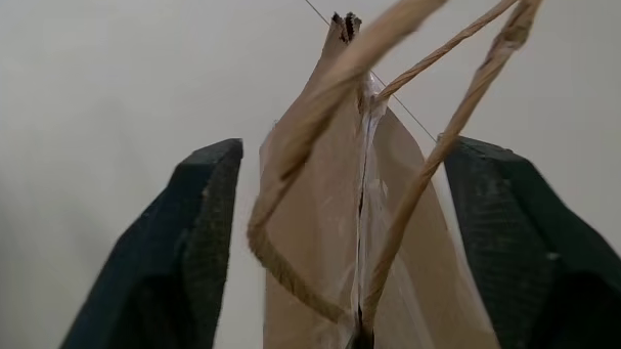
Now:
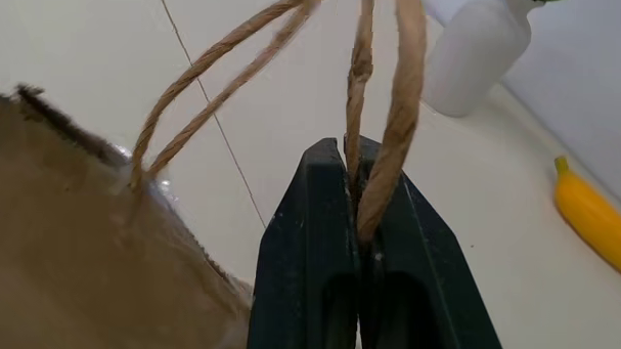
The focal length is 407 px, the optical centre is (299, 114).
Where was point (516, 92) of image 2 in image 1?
out of view
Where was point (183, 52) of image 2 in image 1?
out of view
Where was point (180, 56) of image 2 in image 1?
out of view
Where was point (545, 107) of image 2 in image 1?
out of view
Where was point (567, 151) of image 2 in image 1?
out of view
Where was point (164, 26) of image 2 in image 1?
out of view
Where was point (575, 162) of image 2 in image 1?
out of view
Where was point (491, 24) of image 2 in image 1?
out of view
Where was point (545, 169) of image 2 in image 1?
out of view
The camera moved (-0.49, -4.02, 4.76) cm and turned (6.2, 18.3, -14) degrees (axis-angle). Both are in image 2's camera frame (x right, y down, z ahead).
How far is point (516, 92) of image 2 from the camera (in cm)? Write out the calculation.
Match in image 1: out of view, so can't triangulate
Depth by eye ≈ 55.1 cm
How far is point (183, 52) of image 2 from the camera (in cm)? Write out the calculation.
Match in image 1: out of view, so can't triangulate
Depth by eye ≈ 36.1 cm
